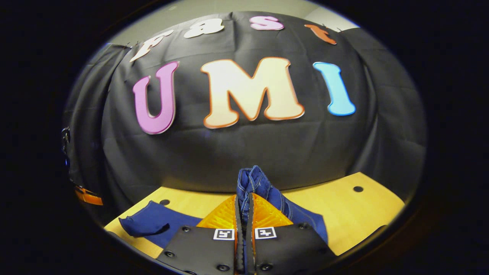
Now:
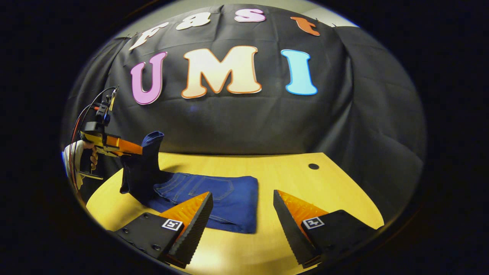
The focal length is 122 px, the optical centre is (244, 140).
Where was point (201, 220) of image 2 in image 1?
on the gripper
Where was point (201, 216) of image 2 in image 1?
on the gripper
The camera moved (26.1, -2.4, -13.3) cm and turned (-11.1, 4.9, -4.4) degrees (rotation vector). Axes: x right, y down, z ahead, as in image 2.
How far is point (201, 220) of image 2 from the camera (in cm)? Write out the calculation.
In image 1: it moves with the camera, so can't triangulate
Depth by eye ≈ 8.6 cm
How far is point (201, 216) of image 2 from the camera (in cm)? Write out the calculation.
In image 1: it moves with the camera, so can't triangulate
Depth by eye ≈ 9.1 cm
